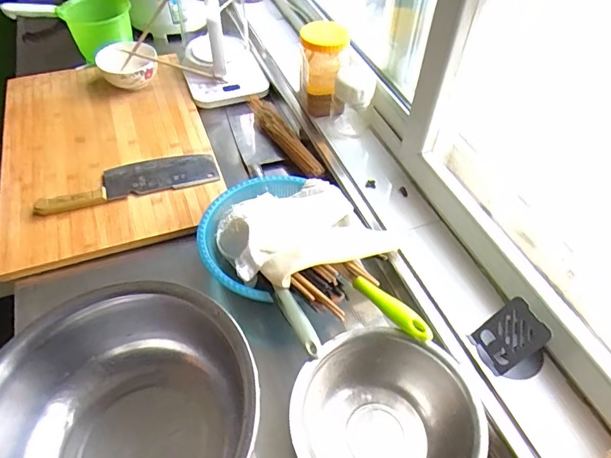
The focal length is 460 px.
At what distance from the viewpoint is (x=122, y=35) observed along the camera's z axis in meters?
1.060

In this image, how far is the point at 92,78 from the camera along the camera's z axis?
3.348ft

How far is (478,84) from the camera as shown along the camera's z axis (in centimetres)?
63.5

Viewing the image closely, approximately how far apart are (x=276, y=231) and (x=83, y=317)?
0.274 metres

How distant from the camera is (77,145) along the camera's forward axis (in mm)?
886

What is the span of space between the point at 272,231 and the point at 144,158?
0.357 meters

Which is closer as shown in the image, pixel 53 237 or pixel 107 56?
pixel 53 237

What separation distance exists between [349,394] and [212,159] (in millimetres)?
498

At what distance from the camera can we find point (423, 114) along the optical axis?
685mm

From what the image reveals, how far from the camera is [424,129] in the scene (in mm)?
695

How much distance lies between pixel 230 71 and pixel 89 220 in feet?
1.470

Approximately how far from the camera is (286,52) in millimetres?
1272

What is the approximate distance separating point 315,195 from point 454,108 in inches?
9.43

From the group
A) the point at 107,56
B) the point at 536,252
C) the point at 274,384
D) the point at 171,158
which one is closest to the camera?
the point at 536,252

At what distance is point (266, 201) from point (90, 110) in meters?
0.507

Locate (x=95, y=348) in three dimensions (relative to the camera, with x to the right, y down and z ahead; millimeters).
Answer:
(-222, 126, 482)

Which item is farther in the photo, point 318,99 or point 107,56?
point 107,56

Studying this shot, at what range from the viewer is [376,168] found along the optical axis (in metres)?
0.912

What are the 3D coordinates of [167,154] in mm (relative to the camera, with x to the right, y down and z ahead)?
(-261, -140, 860)

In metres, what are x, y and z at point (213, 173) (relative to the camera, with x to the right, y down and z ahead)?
(-0.167, -0.101, 0.824)

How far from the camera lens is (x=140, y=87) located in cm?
99.4

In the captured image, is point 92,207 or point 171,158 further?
point 171,158

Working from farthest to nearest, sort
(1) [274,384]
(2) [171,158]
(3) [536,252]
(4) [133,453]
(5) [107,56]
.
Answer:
(5) [107,56] > (2) [171,158] > (1) [274,384] > (3) [536,252] > (4) [133,453]
